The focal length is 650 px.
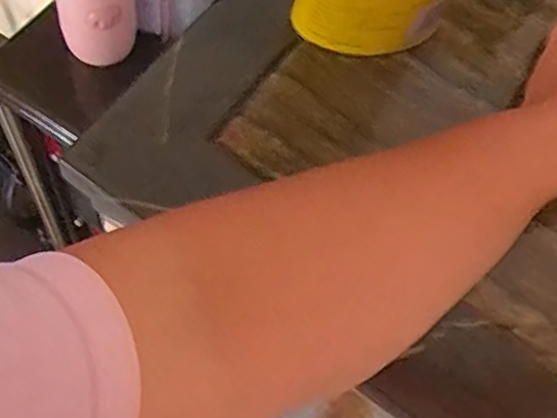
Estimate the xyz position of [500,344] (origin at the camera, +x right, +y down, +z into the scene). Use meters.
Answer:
(0.114, 0.069, 0.352)

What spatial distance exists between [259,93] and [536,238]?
176mm

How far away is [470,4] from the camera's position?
17.32 inches

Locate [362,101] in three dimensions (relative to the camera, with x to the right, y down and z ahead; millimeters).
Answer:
(52, -67, 406)

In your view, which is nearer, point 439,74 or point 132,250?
point 132,250

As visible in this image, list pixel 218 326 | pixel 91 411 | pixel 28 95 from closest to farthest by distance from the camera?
pixel 91 411 → pixel 218 326 → pixel 28 95

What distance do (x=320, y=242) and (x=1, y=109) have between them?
15.95 inches

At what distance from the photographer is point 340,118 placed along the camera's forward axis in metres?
0.398

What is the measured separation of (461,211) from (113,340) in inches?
6.65

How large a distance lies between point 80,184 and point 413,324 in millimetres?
198

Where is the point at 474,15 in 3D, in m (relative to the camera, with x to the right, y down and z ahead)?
(0.130, -0.129, 0.438)

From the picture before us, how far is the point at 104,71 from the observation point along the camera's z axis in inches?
21.79

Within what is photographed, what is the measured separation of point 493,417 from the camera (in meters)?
0.337

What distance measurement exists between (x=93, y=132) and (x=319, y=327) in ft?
0.573

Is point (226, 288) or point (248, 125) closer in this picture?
point (226, 288)

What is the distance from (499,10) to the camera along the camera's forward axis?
17.45 inches

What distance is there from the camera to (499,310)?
357 millimetres

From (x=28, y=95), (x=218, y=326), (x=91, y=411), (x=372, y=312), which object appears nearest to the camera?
(x=91, y=411)

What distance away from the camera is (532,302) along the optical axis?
36.2 centimetres

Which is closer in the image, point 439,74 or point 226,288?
point 226,288

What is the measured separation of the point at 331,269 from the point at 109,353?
0.335ft

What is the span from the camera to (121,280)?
256 mm

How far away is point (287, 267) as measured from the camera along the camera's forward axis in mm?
273
